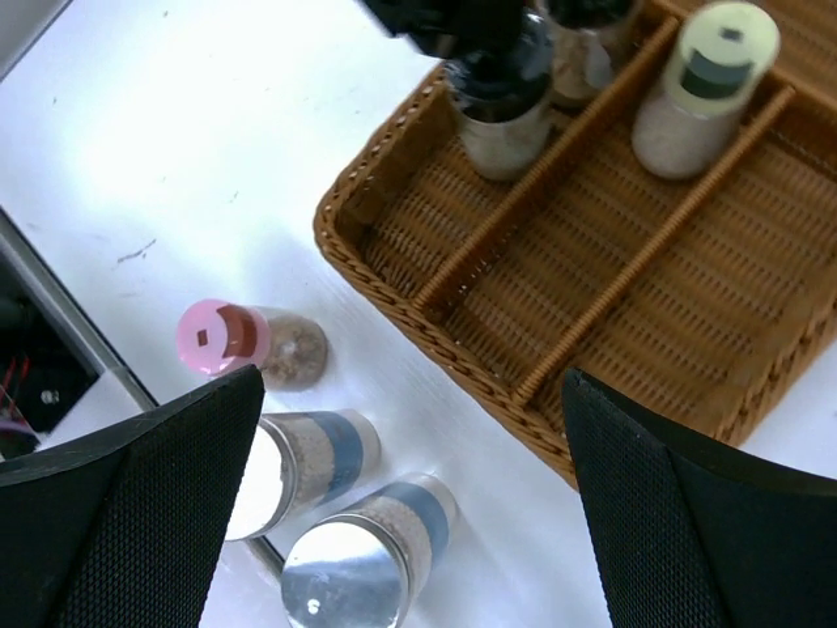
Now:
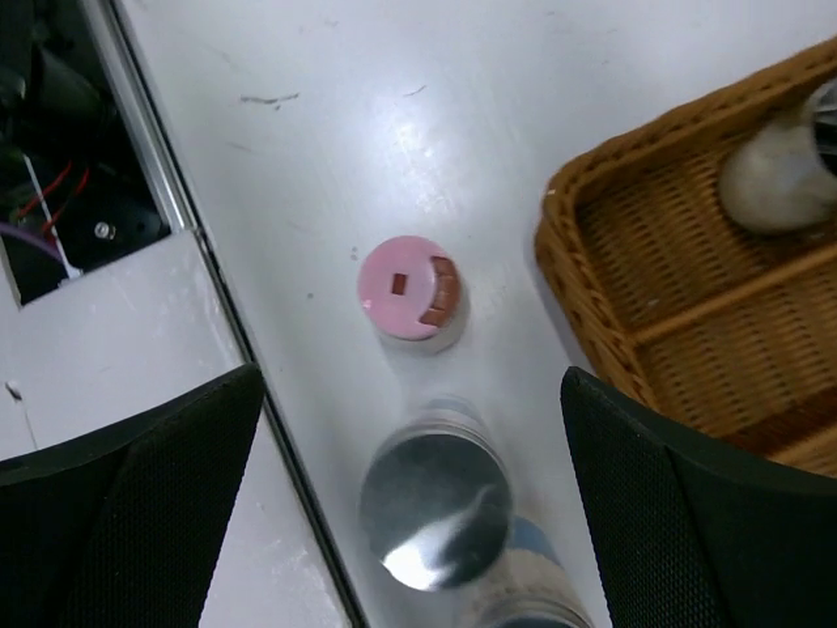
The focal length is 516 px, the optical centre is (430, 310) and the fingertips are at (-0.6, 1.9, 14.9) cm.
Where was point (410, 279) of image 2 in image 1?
[208, 331]
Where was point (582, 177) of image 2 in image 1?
[334, 204]
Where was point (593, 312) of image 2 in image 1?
[378, 298]
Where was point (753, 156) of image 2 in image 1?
[469, 127]
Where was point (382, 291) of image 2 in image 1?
[194, 347]
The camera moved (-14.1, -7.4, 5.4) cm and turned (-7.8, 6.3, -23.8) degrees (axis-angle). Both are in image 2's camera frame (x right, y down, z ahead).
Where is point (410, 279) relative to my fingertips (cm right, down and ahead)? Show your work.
In image 1: (208, 331)
Lens distortion: small
With the camera's turn undone = (208, 331) rotated by (7.8, -6.3, 23.8) degrees = (161, 151)
Parallax in x = 161 - 410 = -249 px
Pixels from centre = 161 - 430 = -269 px
Depth = (focal length · move right - pixels from centre · move ahead) / parallax = (516 · (-14.1) - (-269) · 5.4) / (-249) = (-7275.6 - (-1452.6)) / (-249) = -5823 / (-249) = 23.4 cm
Right of the camera = (x - centre x) · depth / focal length = (410 - 430) · 23.4 / 516 = -0.9 cm
Down from the camera = (y - centre y) · depth / focal length = (279 - 310) · 23.4 / 516 = -1.4 cm
Offset = (right, down, depth) - fingertips = (-0.9, -1.4, 23.4) - (-0.6, 1.9, 14.9) = (-0.3, -3.3, 8.5) cm
Would closing now pinch that exact spot? no
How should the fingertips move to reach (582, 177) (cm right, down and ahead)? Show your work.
In image 1: (334, 204)
Lens distortion: small
With the camera's turn undone = (334, 204) rotated by (7.8, -6.3, 23.8) degrees = (340, 82)
Parallax in x = 340 - 582 = -242 px
Pixels from centre = 340 - 430 = -90 px
Depth = (focal length · move right - pixels from centre · move ahead) / parallax = (516 · (-14.1) - (-90) · 5.4) / (-242) = (-7275.6 - (-486)) / (-242) = -6789.6 / (-242) = 28.1 cm
Right of the camera = (x - centre x) · depth / focal length = (582 - 430) · 28.1 / 516 = 8.3 cm
Down from the camera = (y - centre y) · depth / focal length = (177 - 310) · 28.1 / 516 = -7.2 cm
Offset = (right, down, depth) - fingertips = (8.3, -7.2, 28.1) - (-0.6, 1.9, 14.9) = (8.9, -9.1, 13.2) cm
Would closing now pinch that exact spot? no
